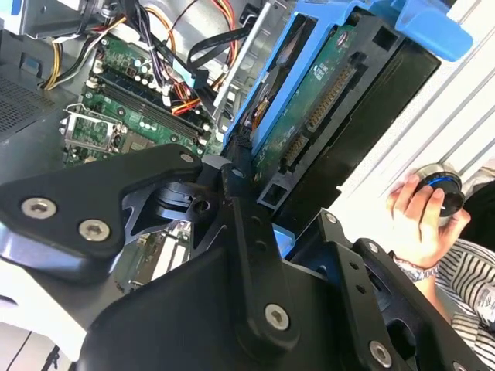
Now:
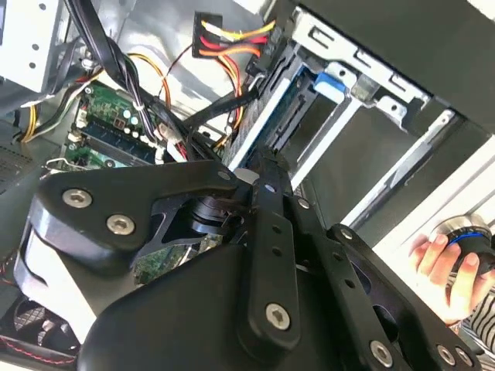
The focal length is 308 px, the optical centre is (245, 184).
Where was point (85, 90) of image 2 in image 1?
[101, 41]
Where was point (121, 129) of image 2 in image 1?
[132, 77]
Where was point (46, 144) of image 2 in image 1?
[66, 93]
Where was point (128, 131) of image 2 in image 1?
[138, 79]
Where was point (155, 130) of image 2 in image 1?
[163, 71]
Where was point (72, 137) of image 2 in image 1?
[89, 84]
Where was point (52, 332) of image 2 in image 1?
hidden
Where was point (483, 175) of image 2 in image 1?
[451, 124]
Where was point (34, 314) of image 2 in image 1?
hidden
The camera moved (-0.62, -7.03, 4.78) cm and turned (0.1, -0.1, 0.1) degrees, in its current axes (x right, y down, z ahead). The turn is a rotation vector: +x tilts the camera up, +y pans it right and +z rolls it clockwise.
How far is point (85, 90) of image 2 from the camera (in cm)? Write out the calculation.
Same point in image 1: (101, 41)
Lens distortion: small
Corrected for the turn = (101, 41) rotated by (-0.1, 0.1, -0.1) degrees = (102, 42)
Disparity in y = 42 - 90 = -48 px
Pixels from centre = 42 - 184 = -142 px
Depth = (focal length × move down - pixels from centre × move ahead) / disparity = (308 × (-7.03) - (-142) × 4.78) / (-48) = (-2165.24 - (-678.76)) / (-48) = -1486.48 / (-48) = 31.0 cm
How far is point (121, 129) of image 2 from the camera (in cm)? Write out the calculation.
Same point in image 1: (132, 77)
Lens distortion: small
Corrected for the turn = (132, 77) rotated by (-0.1, 0.1, -0.1) degrees = (132, 78)
Disparity in y = 78 - 129 = -51 px
Pixels from centre = 78 - 184 = -106 px
Depth = (focal length × move down - pixels from centre × move ahead) / disparity = (308 × (-7.03) - (-106) × 4.78) / (-51) = (-2165.24 - (-506.68)) / (-51) = -1658.56 / (-51) = 32.5 cm
